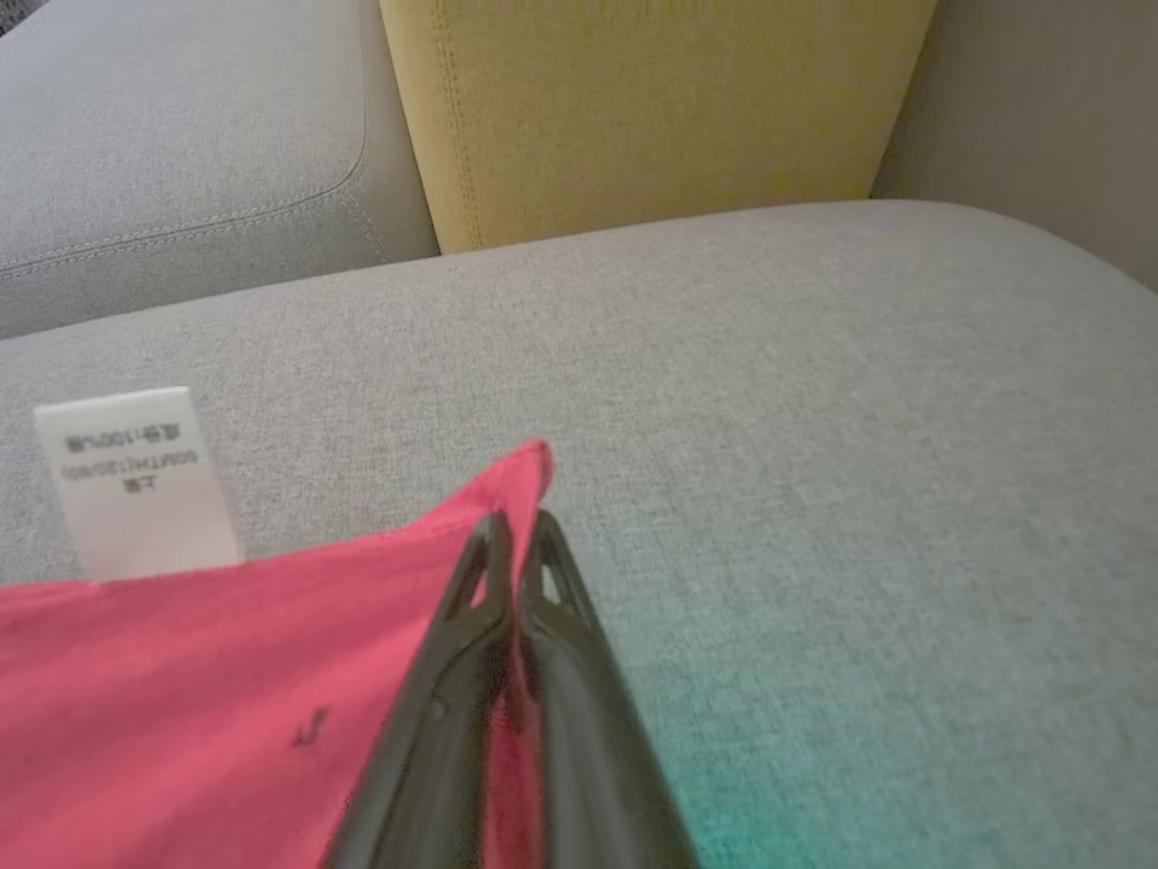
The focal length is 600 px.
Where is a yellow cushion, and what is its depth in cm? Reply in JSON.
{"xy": [629, 112], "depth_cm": 32.7}
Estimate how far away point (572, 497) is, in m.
0.163
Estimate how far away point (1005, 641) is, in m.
0.130
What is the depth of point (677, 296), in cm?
22.6
